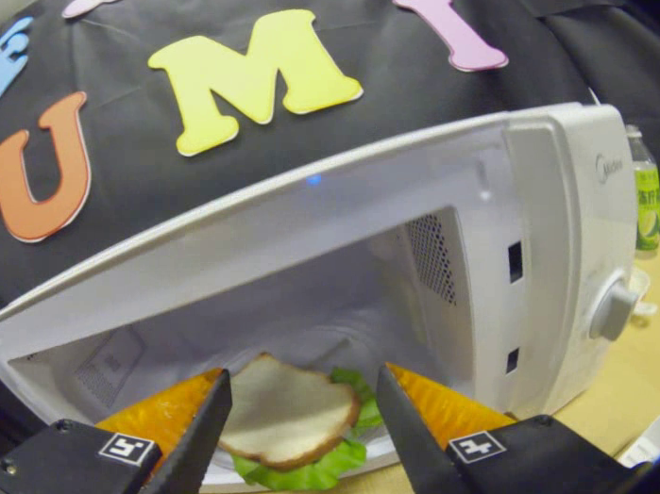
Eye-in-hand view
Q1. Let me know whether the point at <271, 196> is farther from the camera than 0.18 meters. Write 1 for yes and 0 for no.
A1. 0

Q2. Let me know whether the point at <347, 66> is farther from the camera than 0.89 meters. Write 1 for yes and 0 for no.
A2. 0

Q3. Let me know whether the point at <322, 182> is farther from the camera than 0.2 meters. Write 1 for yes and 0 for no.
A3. 0

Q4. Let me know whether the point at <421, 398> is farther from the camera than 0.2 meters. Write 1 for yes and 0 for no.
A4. 0

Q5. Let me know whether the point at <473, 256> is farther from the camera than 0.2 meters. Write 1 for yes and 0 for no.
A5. 0

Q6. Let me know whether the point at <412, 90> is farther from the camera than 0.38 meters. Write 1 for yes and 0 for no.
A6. 1

